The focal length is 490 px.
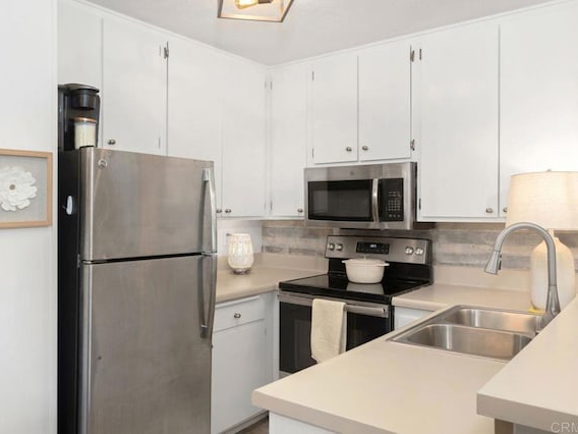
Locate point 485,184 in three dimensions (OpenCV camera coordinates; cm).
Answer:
(105, -17, 264)

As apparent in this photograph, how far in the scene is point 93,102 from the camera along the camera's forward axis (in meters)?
2.13

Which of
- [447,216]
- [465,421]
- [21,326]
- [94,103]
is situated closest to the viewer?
[465,421]

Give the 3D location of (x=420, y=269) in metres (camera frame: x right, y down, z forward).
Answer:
(0.81, 0.32, 3.05)

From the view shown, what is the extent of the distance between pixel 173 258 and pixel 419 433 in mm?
1496

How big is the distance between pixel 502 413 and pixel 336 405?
1.58 feet

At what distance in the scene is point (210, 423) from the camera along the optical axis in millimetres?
2485

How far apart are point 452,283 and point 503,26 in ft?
4.80

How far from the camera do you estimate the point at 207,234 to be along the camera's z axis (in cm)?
240

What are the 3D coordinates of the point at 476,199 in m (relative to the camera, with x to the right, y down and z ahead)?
(1.01, -0.10, 2.67)

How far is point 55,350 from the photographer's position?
6.34 ft

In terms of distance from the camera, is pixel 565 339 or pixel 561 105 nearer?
pixel 565 339

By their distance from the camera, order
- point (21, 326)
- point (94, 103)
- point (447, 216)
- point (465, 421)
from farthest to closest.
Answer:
point (447, 216)
point (94, 103)
point (21, 326)
point (465, 421)

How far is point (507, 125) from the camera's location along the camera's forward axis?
8.49 feet

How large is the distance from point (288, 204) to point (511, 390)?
8.89 feet

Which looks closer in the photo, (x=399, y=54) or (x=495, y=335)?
(x=495, y=335)

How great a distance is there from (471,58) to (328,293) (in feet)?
4.98

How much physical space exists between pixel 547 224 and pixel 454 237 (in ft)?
2.72

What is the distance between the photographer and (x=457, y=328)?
1.93m

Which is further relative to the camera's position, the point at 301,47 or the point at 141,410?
the point at 301,47

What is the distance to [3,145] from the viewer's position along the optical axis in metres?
1.75

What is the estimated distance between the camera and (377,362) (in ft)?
4.82

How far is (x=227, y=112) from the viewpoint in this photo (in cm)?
319
